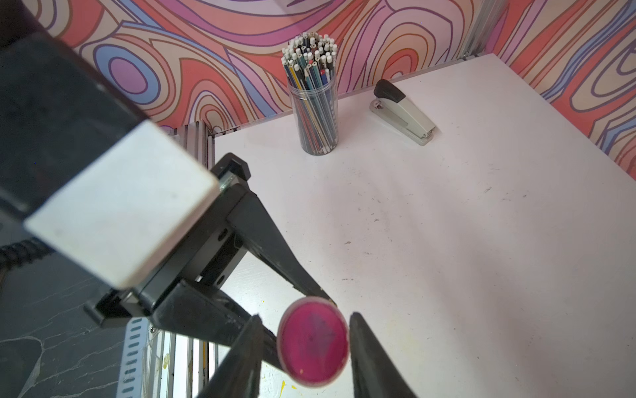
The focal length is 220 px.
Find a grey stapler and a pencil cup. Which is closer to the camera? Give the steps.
Grey stapler: pixel (392, 105), depth ~ 46.0 cm
Pencil cup: pixel (314, 104), depth ~ 37.7 cm
Depths: 37.7 < 46.0
Answer: pencil cup
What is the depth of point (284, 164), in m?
0.478
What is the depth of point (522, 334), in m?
0.293
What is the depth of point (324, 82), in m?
0.346
